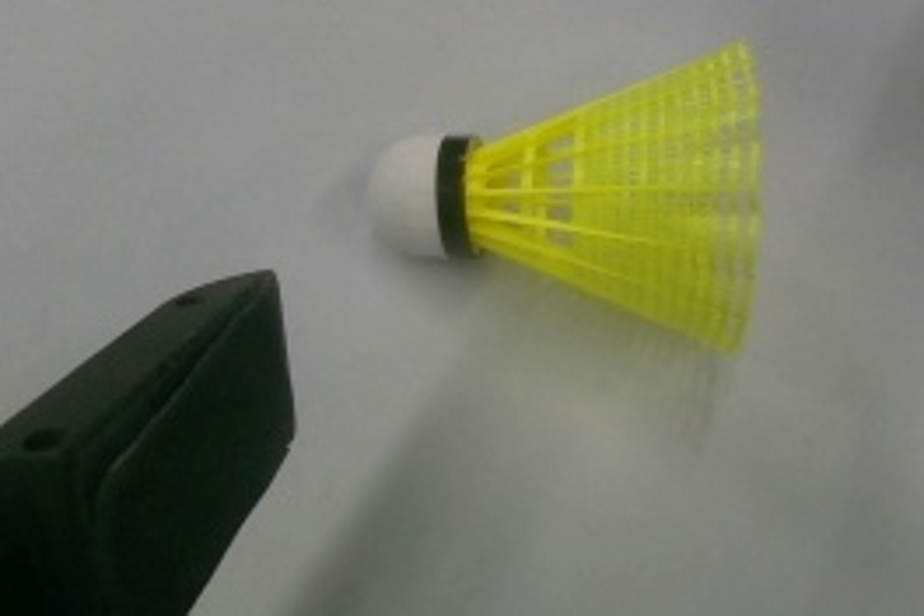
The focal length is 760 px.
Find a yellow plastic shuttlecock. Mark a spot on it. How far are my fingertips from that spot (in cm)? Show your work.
Where the fingertips would meet: pixel (630, 299), depth ~ 11.2 cm
Yellow plastic shuttlecock: pixel (607, 197), depth ~ 14.5 cm
Forward = object depth - fingertip depth = 14.5 - 11.2 = 3.3 cm
Right of the fingertips ~ -0.1 cm
Down from the fingertips ~ -1.7 cm
Distance = sqrt(forward**2 + right**2 + down**2) = sqrt(3.3**2 + (-0.1)**2 + (-1.7)**2) = 3.7 cm
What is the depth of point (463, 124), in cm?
19.6
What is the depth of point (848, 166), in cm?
22.0
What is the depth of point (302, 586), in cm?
13.3
